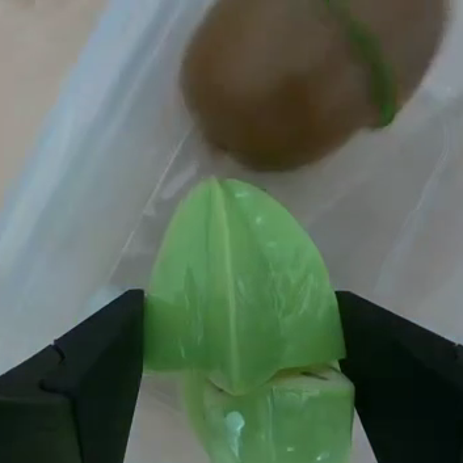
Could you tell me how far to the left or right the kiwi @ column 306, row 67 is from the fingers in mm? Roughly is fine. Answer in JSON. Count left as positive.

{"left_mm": -12}

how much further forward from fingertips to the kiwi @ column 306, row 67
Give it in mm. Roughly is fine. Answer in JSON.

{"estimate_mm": 5}

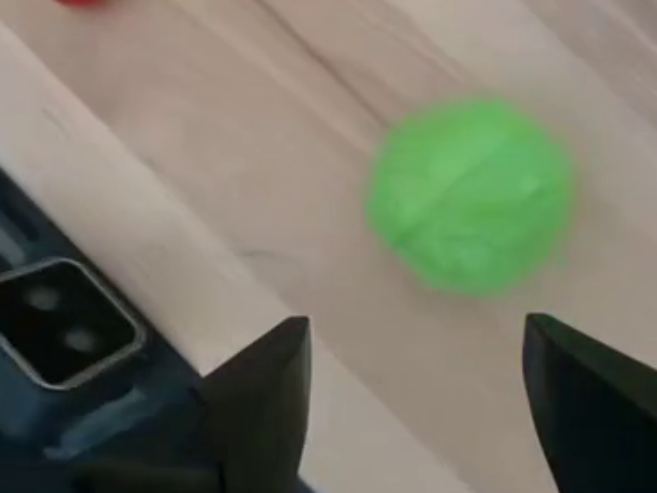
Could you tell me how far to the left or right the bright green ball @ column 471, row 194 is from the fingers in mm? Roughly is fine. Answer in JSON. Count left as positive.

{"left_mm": -15}

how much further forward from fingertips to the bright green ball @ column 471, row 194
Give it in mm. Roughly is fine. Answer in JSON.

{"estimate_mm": 30}

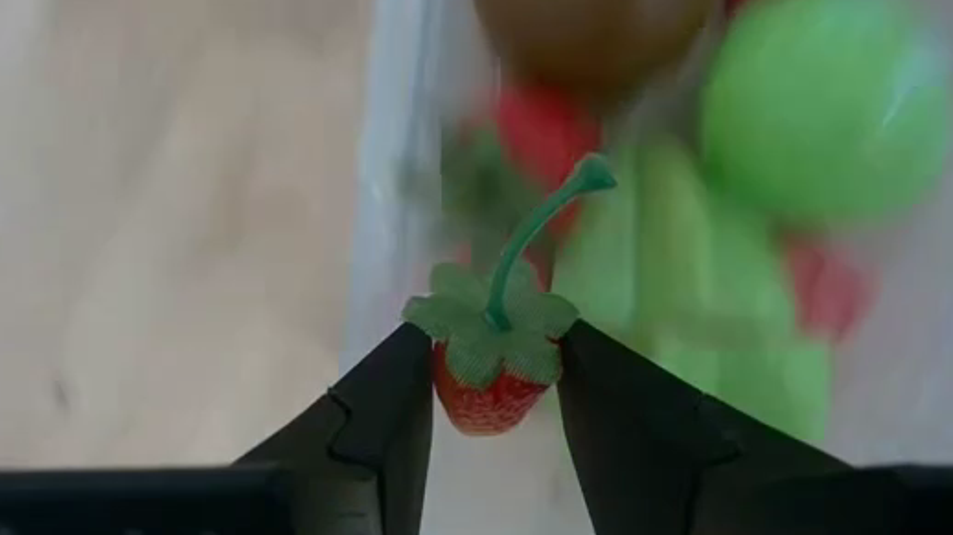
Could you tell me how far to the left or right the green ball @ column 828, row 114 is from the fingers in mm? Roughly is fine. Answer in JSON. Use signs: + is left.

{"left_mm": -59}

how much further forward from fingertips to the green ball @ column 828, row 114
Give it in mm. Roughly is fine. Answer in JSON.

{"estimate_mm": 12}

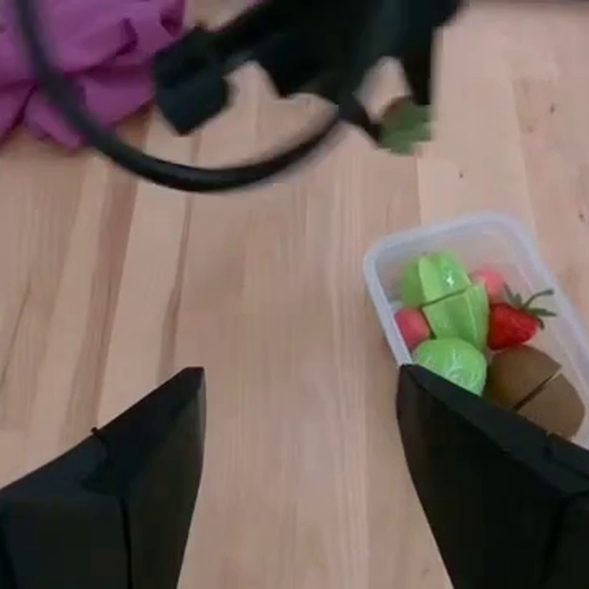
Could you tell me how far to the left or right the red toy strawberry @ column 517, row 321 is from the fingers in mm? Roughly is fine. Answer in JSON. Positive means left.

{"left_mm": -171}

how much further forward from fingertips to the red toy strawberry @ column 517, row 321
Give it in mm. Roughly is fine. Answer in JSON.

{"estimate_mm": 233}

